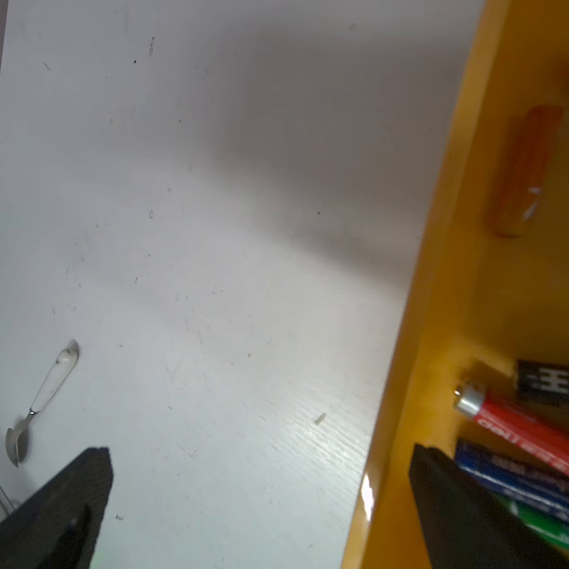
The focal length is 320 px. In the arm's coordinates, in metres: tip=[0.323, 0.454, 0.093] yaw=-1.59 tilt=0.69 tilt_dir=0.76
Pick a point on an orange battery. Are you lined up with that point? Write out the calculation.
Orange battery: at (533, 145)
Where the gripper would land if lowered vertically: (333, 393)
Error right in the picture ≈ 0.076 m
Error up in the picture ≈ 0.097 m
Picture right, in the arm's axes = (cos(yaw), sin(yaw)) = (cos(-1.59), sin(-1.59)) = (-0.019, -1.000)
Picture up, in the arm's axes = (-sin(yaw), cos(yaw)) = (1.000, -0.019)
Move = error right × picture right + error up × picture up = 0.076 × (-0.019, -1.000) + 0.097 × (1.000, -0.019) = (0.096, -0.078) m
New position = tip + move = (0.323, 0.454) + (0.096, -0.078) = (0.419, 0.376) m
Distance to move = √(0.096² + (-0.078)²) = 0.124 m
Lined up (within 0.02 m)? 0.124 ≥ 0.02, so no
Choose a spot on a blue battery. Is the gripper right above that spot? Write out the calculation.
Blue battery: at (546, 490)
Where the gripper would land if lowered vertically: (333, 393)
Error right in the picture ≈ 0.079 m
Error up in the picture ≈ -0.017 m
Picture right, in the arm's axes = (cos(yaw), sin(yaw)) = (cos(-1.59), sin(-1.59)) = (-0.019, -1.000)
Picture up, in the arm's axes = (-sin(yaw), cos(yaw)) = (1.000, -0.019)
Move = error right × picture right + error up × picture up = 0.079 × (-0.019, -1.000) + (-0.017) × (1.000, -0.019) = (-0.019, -0.079) m
New position = tip + move = (0.323, 0.454) + (-0.019, -0.079) = (0.304, 0.375) m
Distance to move = √((-0.019)² + (-0.079)²) = 0.081 m
Lined up (within 0.02 m)? 0.081 ≥ 0.02, so no
